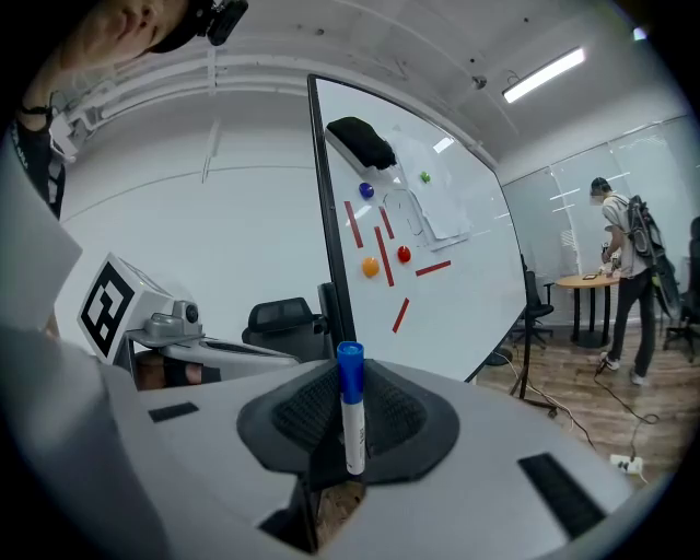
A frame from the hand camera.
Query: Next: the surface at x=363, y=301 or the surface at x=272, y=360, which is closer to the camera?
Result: The surface at x=272, y=360
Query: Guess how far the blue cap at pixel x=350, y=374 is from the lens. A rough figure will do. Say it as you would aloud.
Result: Ten centimetres
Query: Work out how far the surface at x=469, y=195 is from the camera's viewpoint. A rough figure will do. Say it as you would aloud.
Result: Forty-eight centimetres
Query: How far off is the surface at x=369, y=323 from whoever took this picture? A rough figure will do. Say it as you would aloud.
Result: Twenty-five centimetres
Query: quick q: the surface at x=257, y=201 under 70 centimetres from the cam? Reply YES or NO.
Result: NO
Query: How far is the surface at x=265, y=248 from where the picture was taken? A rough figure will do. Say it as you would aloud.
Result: One hundred one centimetres
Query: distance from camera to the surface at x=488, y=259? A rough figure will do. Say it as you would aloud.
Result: Forty-eight centimetres
